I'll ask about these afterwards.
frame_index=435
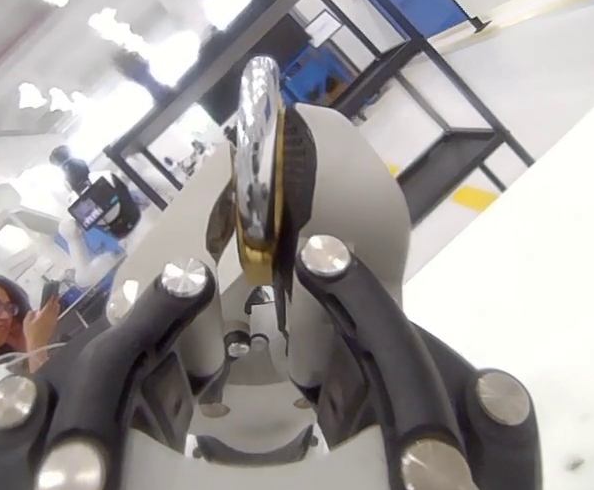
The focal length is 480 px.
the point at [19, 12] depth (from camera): 413.7 centimeters
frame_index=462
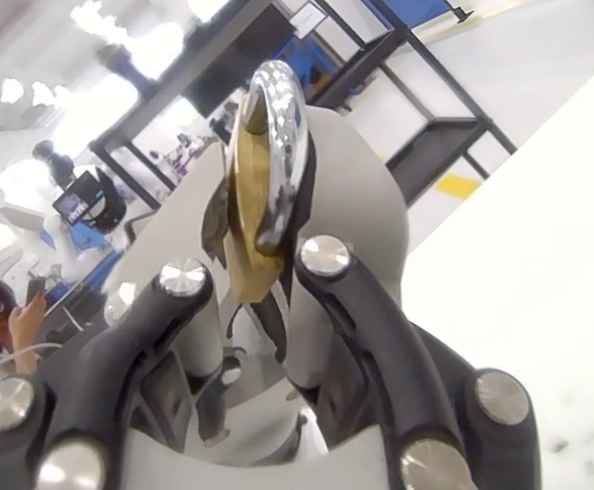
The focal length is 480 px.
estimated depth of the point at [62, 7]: 441.7 centimeters
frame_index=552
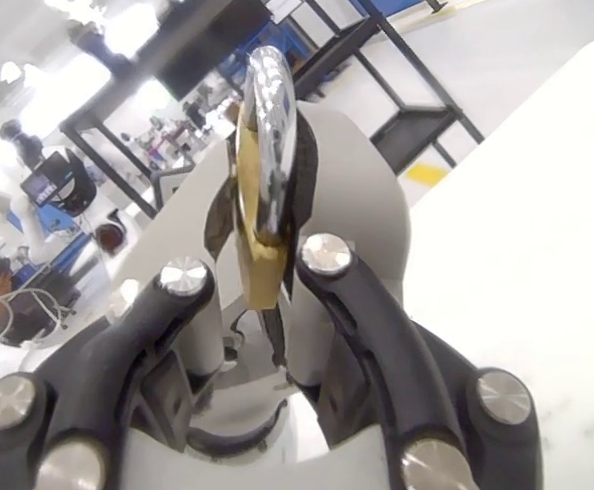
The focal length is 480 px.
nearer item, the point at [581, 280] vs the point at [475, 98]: the point at [581, 280]
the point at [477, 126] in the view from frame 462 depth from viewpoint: 114.5 centimeters
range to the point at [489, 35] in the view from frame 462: 323.2 centimeters
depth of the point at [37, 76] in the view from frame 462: 489.0 centimeters
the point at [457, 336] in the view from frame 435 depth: 49.7 centimeters
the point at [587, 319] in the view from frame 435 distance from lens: 39.1 centimeters
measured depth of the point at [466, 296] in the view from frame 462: 49.9 centimeters
